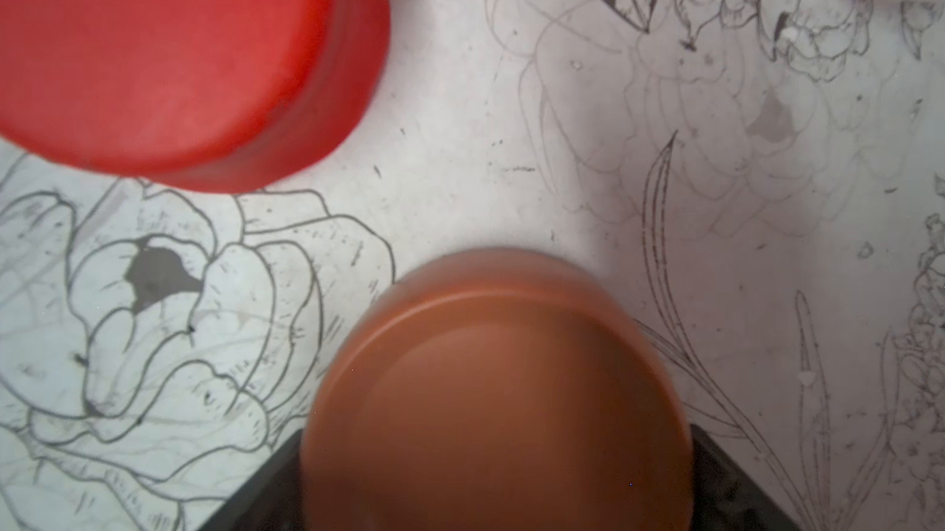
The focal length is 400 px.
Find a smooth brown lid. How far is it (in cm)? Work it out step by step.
Location: (499, 424)
Edge pixels: (309, 417), (684, 417)
Size in the image = 684 - 309 = 375 px
Physical size ≈ 7.7 cm
Depth = focal length · physical size / size in the image = 400 · 7.7 / 375 = 8.2 cm
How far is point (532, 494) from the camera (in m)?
0.086
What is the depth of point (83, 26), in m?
0.059
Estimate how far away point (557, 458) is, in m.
0.085
